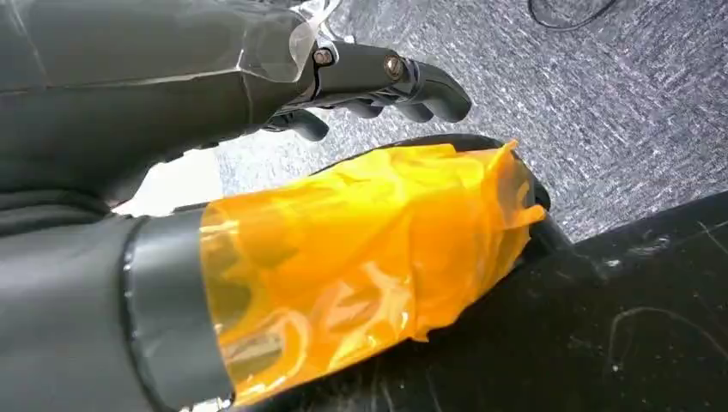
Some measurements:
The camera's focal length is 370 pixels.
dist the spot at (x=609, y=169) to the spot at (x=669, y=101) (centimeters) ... 9.9
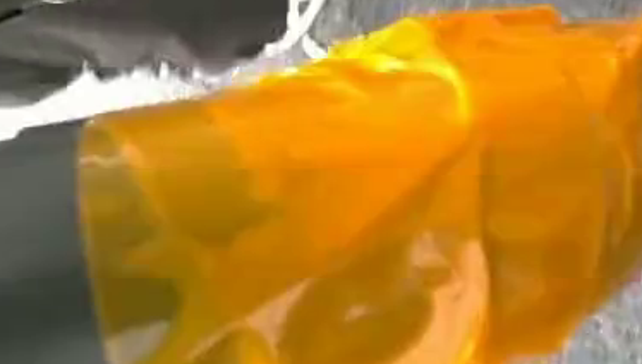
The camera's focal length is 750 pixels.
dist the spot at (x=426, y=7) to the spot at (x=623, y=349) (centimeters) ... 39.9
